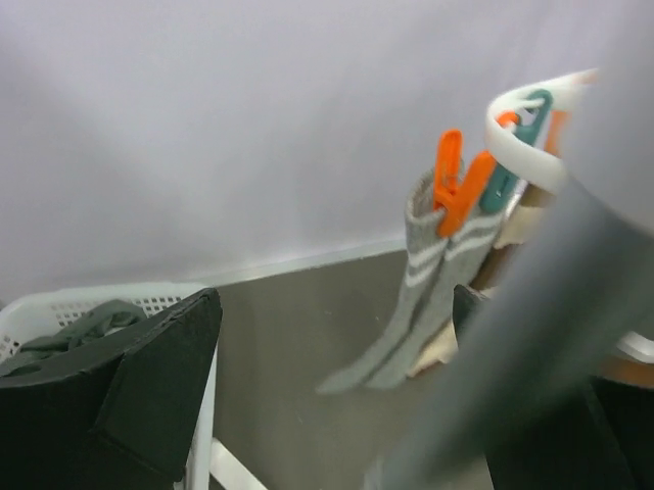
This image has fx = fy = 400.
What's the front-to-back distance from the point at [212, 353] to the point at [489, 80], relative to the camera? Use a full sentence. From the viewpoint, the point at [489, 80] is farther than the point at [212, 353] by approximately 406 mm.
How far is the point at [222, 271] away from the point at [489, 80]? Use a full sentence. The direct distance between the point at [222, 271] and the point at [489, 80] works out to 504 mm.
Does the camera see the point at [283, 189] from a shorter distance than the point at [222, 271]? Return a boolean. True
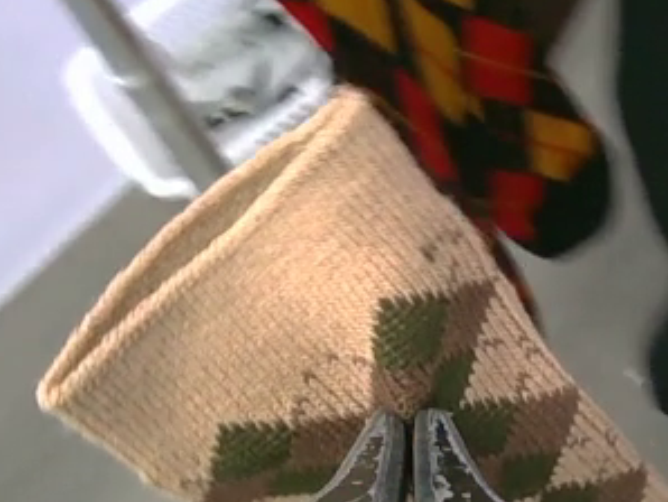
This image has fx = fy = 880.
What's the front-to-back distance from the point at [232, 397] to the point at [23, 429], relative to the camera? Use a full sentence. From the viewpoint, the point at [23, 429] is farther than the point at [232, 397] by approximately 563 mm.
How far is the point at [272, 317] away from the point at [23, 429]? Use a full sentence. The direct distance between the point at [272, 317] and the point at [23, 429] works out to 622 mm.
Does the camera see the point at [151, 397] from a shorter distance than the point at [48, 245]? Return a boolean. True
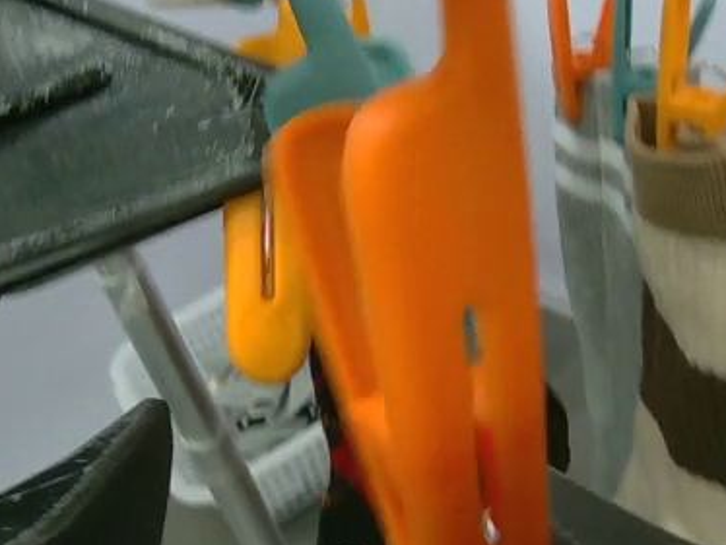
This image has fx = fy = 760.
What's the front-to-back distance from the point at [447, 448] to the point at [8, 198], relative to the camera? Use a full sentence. From the viewpoint, the point at [8, 198] is farther than the point at [447, 448] by approximately 42 mm.
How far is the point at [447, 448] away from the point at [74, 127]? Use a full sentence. The direct distance between the point at [447, 448] and the point at [74, 127] works out to 79 mm.
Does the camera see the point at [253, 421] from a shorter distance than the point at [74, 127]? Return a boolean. False
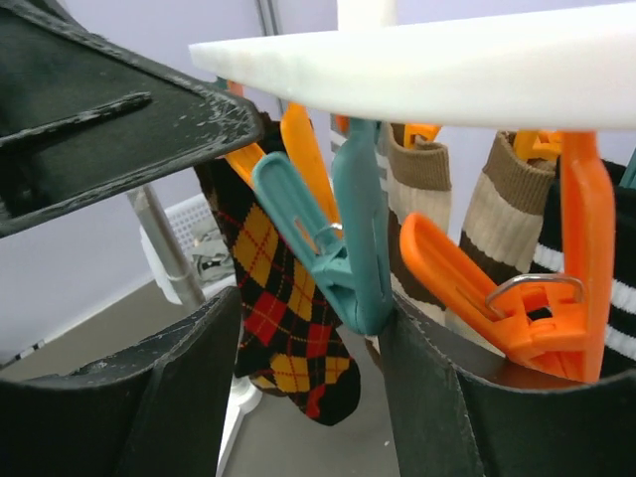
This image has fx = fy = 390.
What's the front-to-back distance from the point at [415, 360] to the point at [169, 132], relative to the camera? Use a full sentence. From the viewpoint, the point at [169, 132] is farther than the point at [415, 360] by approximately 28 mm.
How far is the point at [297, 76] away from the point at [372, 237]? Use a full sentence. The direct distance between the point at [297, 76] and the point at [372, 237] works out to 43 mm.
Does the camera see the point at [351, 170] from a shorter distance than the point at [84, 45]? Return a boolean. True
